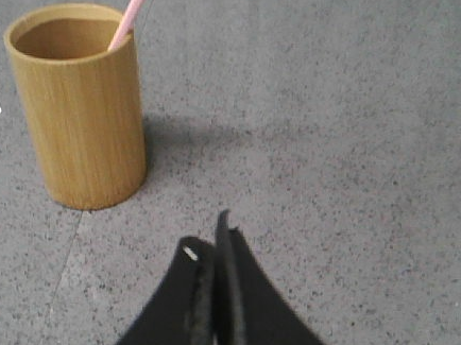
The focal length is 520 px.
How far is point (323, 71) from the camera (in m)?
0.533
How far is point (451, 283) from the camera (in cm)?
34.0
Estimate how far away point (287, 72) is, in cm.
53.5
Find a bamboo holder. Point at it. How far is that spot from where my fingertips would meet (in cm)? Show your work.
Where the fingertips would meet: at (216, 274), depth ~ 11.7 cm
Bamboo holder: at (77, 87), depth ~ 32.3 cm
Forward = object depth - fingertip depth = 32.3 - 11.7 = 20.6 cm
Right of the fingertips ~ -8.0 cm
Down from the fingertips ~ -5.9 cm
Total distance = sqrt(forward**2 + right**2 + down**2) = sqrt(20.6**2 + (-8.0)**2 + (-5.9)**2) = 22.9 cm
